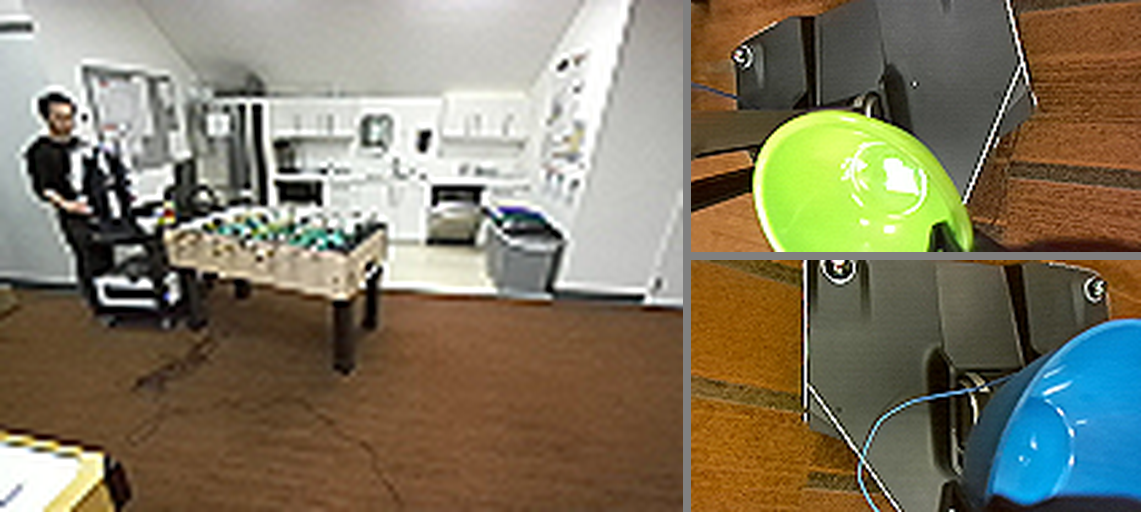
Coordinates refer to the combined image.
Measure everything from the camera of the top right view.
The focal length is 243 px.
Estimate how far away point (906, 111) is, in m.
0.43
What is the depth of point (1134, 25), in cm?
57.0
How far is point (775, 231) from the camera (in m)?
0.13
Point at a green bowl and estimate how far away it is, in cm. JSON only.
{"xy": [858, 180], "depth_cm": 16.3}
